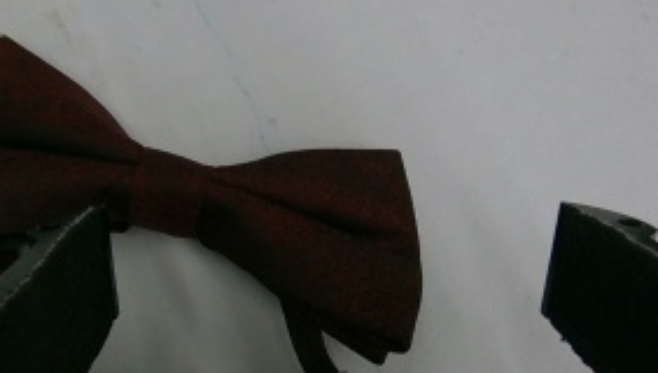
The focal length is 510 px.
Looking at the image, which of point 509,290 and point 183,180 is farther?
point 509,290

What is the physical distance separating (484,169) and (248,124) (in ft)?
0.232

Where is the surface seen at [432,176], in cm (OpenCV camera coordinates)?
(2.9, -0.3, 15.0)

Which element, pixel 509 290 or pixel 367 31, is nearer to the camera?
pixel 509 290

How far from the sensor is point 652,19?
200 mm

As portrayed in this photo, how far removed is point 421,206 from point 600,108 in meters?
0.077

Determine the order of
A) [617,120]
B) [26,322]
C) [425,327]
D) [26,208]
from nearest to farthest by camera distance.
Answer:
[26,322] → [26,208] → [425,327] → [617,120]

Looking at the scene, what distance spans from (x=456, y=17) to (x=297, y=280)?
0.113m

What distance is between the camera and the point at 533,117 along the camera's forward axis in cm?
16.8

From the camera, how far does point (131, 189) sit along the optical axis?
9.2 centimetres

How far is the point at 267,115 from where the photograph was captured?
14.3cm

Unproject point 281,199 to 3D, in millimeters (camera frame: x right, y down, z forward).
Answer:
(-11, 3, 114)

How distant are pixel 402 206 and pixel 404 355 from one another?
37 mm

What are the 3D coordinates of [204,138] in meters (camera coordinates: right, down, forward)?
(-0.034, -0.013, 0.135)

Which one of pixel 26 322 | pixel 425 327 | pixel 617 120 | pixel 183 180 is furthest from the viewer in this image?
pixel 617 120

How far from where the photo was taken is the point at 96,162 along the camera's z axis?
9.3 centimetres

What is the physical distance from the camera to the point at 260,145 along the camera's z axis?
0.456 feet

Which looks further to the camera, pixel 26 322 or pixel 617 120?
pixel 617 120

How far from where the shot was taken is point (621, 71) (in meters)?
0.186

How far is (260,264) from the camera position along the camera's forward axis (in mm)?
108

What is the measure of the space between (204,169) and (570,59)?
13.5 cm

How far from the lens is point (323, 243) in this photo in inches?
4.33

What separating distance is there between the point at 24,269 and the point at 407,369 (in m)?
0.094
